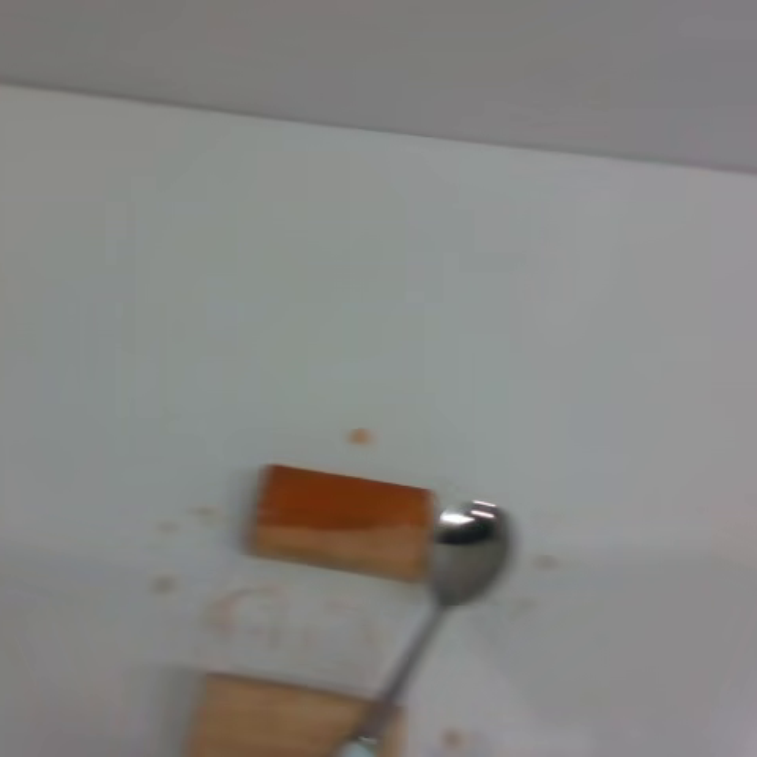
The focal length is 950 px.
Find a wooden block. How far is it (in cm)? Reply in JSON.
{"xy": [246, 716], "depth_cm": 28.0}
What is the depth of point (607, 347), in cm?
38.7
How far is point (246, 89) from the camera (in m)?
0.445
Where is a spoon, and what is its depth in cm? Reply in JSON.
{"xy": [473, 529], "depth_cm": 31.6}
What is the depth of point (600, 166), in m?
0.444
